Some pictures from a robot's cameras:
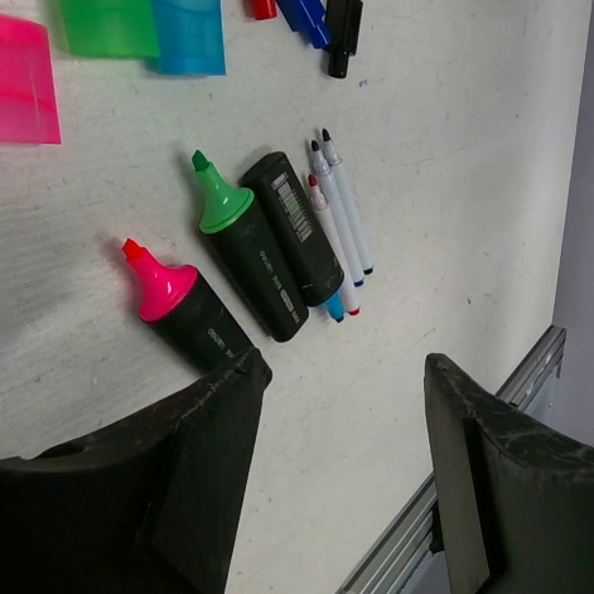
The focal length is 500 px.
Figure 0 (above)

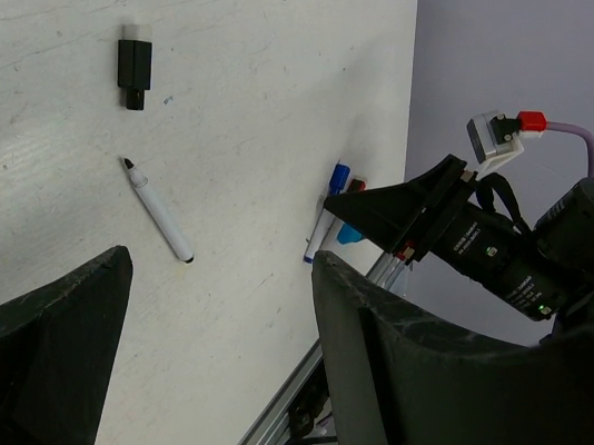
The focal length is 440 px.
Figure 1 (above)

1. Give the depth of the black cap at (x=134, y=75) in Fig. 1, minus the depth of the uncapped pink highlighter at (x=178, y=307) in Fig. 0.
3 centimeters
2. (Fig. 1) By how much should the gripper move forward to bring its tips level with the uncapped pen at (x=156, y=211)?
8 centimeters
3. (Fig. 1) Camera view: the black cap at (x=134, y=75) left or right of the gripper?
Left
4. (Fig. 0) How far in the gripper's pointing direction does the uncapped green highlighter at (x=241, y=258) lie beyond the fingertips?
6 centimeters
